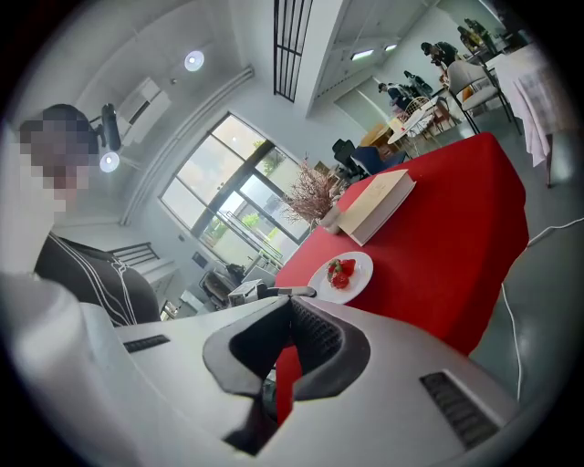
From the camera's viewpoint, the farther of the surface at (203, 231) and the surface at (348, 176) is the surface at (203, 231).
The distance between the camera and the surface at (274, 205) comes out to 367 cm.
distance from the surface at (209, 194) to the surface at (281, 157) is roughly 228 cm
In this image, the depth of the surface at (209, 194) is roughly 346 cm.
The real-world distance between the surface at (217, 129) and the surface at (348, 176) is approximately 403 cm.
